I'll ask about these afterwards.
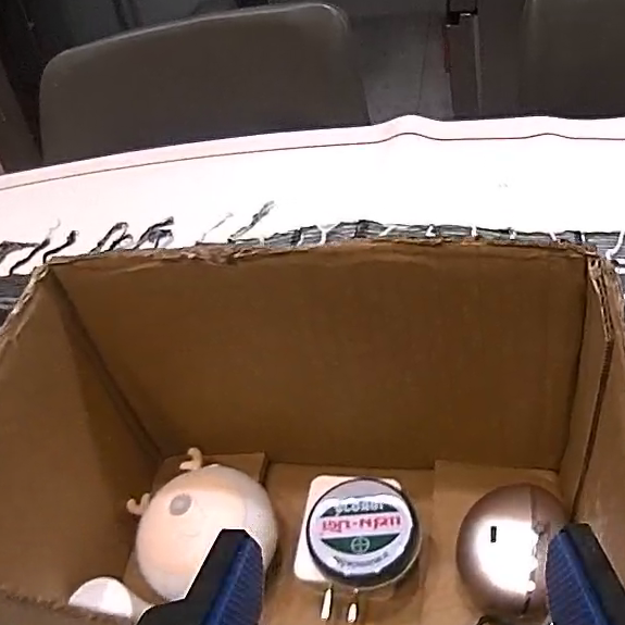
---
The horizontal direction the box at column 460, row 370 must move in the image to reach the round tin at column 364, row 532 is left.
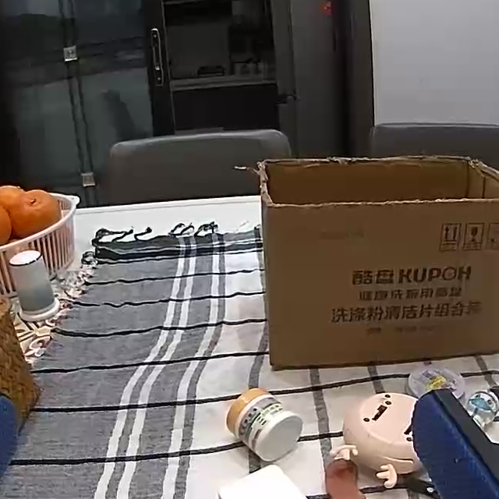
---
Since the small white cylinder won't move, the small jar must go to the left in the image to meet it.
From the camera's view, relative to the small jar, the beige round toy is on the right.
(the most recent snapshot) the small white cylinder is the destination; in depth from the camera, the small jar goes farther
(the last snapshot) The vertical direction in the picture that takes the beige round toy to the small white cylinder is up.
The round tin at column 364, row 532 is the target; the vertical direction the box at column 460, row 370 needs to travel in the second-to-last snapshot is down.
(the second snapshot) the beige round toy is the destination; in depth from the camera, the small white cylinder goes closer
